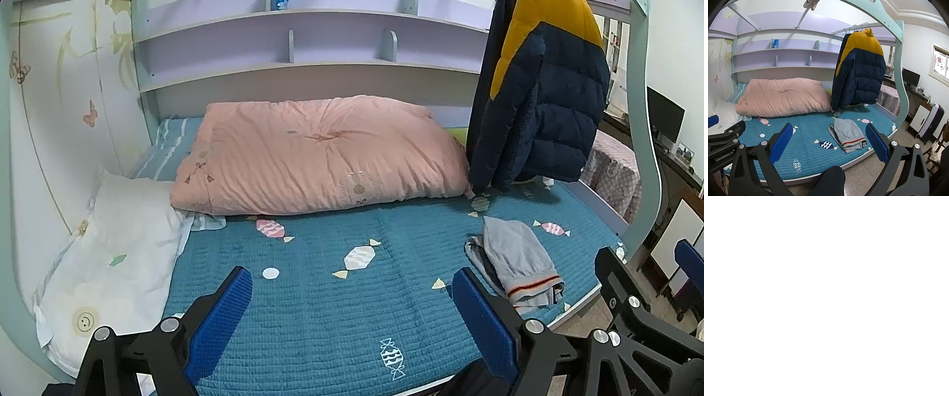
Distance of the rail at (852,28) from the lens? 0.910 m
Quick one: the jacket at (858,72) or the bed at (805,150), which is farther out from the camera? The jacket
In this picture, how far from the camera is the pink duvet at (783,98)? 0.834 m
Do you think the point at (811,100) or the point at (826,48) is closer to the camera? The point at (811,100)
